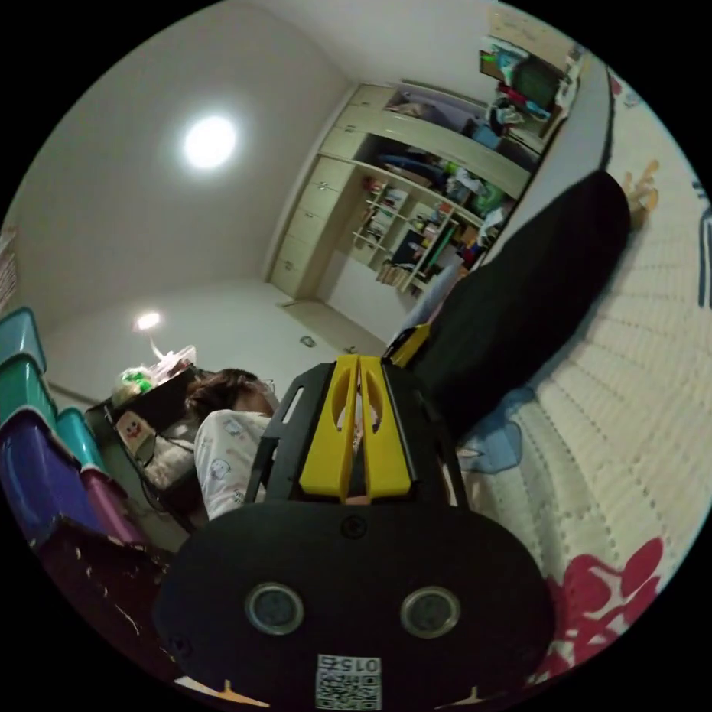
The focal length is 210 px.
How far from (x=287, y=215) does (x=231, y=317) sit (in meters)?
2.171

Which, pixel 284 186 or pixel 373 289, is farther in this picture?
pixel 373 289

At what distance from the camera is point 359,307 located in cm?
447.4

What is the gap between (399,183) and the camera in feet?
8.919

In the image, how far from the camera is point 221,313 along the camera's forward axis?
2713mm

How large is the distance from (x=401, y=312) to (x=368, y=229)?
1.701 metres

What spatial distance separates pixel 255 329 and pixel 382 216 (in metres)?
2.847

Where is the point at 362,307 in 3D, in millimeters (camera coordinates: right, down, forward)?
(141, -1007, 4438)

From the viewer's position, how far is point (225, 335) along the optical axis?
2434mm

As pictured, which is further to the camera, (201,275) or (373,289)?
(373,289)

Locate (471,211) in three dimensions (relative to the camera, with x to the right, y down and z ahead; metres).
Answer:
(1.618, -2.052, 2.398)

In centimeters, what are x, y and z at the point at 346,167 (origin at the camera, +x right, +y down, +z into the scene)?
(-17.4, -310.7, 278.7)

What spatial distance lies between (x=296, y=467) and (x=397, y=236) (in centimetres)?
408.8

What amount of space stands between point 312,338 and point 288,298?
4.083 ft

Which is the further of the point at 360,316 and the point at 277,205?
the point at 360,316

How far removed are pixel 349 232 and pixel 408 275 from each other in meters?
1.714

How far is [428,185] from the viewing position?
245.4 cm

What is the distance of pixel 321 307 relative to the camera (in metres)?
4.526

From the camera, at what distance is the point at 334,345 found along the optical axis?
11.902ft

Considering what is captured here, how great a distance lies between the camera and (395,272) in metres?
3.169

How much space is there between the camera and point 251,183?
2321 mm
